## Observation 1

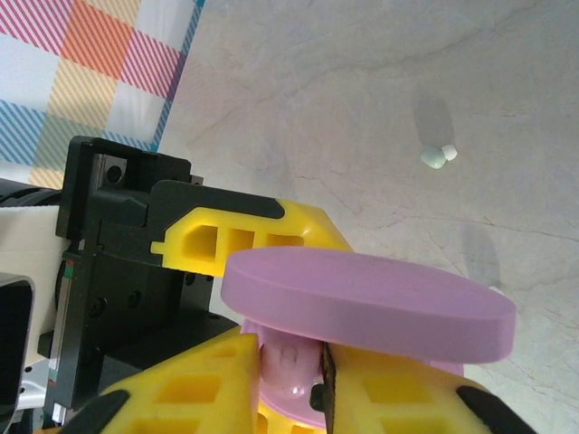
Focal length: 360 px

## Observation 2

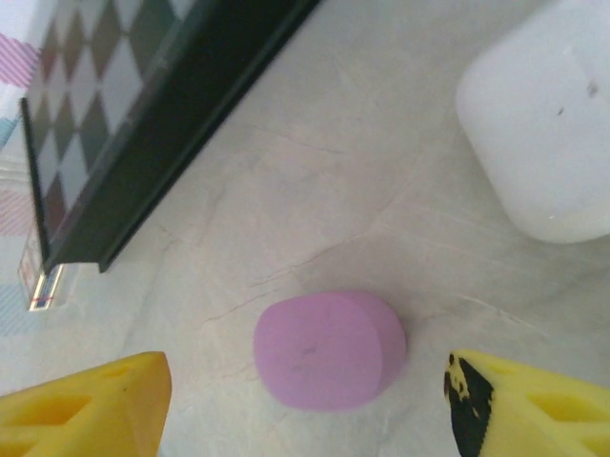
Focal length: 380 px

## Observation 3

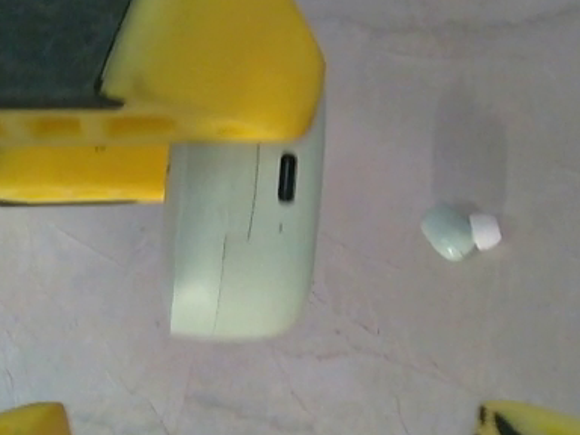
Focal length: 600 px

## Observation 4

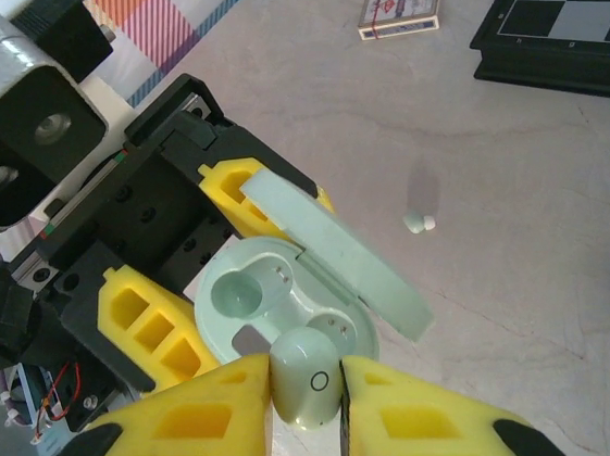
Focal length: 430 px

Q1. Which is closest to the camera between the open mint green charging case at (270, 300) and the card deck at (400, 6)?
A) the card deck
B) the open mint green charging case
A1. B

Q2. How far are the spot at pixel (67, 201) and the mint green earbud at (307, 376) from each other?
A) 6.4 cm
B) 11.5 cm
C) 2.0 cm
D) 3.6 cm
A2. B

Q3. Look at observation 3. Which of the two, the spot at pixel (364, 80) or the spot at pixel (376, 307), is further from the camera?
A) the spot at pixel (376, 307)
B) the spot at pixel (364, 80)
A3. B

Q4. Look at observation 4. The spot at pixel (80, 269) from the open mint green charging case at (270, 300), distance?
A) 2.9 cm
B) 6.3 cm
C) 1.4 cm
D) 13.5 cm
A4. B

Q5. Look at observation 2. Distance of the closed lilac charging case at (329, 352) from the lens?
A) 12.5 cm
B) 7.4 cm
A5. A

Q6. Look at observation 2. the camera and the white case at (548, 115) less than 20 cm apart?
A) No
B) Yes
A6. B

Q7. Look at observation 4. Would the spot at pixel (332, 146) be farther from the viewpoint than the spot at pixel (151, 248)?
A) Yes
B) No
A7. A

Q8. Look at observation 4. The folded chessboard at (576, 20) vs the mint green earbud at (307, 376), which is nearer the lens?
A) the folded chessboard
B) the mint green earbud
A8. B

